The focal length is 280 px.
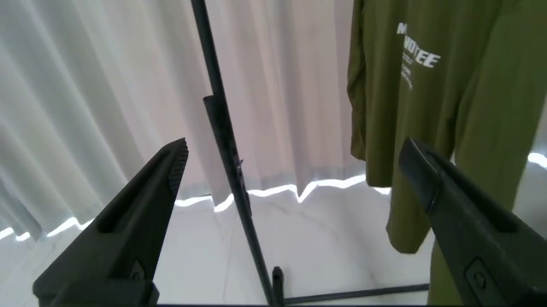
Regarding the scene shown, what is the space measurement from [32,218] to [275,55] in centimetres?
135.4

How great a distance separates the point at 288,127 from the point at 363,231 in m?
0.527

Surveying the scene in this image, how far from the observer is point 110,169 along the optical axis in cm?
129.3

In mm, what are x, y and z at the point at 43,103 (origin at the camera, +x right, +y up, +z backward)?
(-883, 215, -1111)

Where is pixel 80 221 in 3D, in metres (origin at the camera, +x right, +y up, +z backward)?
(-0.906, -0.314, -1.373)

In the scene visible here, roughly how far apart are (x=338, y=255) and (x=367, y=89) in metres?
0.706

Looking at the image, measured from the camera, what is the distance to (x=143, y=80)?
112.8 centimetres

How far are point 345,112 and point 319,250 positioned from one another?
583 millimetres

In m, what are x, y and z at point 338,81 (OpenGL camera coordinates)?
(0.292, 0.309, -1.134)

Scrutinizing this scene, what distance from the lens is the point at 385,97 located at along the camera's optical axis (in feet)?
1.574

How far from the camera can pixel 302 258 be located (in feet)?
3.445

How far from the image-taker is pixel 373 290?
892 mm

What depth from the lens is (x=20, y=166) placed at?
1239mm

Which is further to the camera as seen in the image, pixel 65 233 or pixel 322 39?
pixel 65 233

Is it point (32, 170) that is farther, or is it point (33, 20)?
point (32, 170)

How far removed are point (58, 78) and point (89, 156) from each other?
1.129 ft

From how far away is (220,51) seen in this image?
108.1cm

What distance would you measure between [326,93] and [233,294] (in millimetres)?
852

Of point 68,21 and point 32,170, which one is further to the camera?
point 32,170

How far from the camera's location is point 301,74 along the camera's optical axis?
1127 millimetres

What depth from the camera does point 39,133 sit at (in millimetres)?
1179
